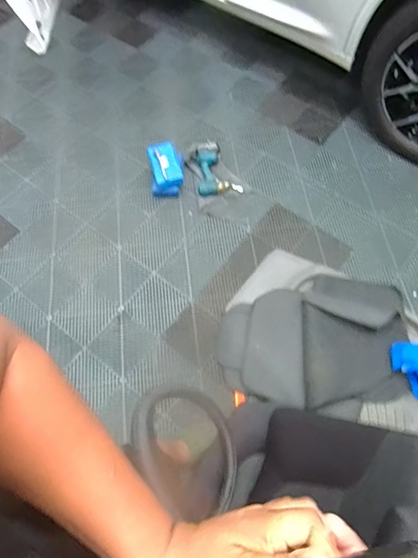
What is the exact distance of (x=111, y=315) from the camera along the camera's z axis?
1542mm

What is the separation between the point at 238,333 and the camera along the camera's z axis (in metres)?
1.486

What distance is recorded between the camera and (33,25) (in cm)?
158.8

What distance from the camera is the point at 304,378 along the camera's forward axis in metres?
1.350

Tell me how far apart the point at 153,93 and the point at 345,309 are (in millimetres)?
1441

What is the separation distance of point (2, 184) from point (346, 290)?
60.83 inches

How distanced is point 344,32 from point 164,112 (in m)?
0.861

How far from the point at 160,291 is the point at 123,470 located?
1.272 m

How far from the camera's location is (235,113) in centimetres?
195.6

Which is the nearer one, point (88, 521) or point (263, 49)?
point (88, 521)

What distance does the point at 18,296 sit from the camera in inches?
62.01

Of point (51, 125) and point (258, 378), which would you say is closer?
point (258, 378)

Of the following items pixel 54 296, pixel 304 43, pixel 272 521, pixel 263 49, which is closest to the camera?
pixel 272 521

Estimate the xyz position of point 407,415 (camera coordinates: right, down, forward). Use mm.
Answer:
(650, 447, 1286)

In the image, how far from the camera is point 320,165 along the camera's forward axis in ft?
6.042

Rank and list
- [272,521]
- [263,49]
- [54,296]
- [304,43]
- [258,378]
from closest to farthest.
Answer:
1. [272,521]
2. [258,378]
3. [54,296]
4. [304,43]
5. [263,49]

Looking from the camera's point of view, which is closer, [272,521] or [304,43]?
[272,521]

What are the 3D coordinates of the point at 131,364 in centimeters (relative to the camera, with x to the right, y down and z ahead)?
(-29.1, 31.8, 146.7)

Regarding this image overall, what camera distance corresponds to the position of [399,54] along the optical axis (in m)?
1.544

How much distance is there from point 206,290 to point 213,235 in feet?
0.827

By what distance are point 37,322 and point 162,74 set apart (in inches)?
56.05

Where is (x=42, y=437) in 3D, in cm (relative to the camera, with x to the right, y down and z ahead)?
(-13.4, 12.7, 31.6)

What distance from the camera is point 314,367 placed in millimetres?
1366
